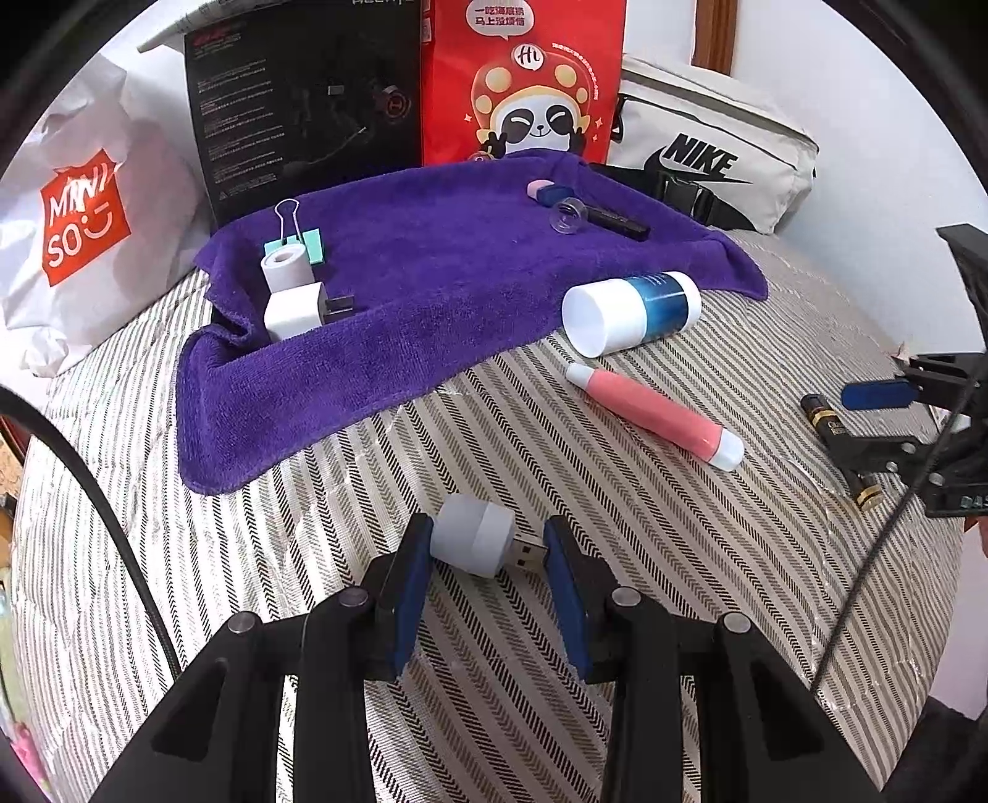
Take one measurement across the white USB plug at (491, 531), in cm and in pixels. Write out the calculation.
Physical size ≈ 2.2 cm
Endpoints: (477, 575), (500, 505)
Size in the image = sqrt((500 - 477)^2 + (575 - 505)^2) = 74 px
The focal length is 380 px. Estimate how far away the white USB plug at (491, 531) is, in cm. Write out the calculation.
Depth = focal length * physical size / size in the image = 380 * 2.2 / 74 = 11.3 cm
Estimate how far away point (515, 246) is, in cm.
24.2
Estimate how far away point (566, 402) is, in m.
0.164
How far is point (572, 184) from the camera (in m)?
0.312
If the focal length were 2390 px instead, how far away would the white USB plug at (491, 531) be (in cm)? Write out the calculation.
Depth = focal length * physical size / size in the image = 2390 * 2.2 / 74 = 71.1 cm
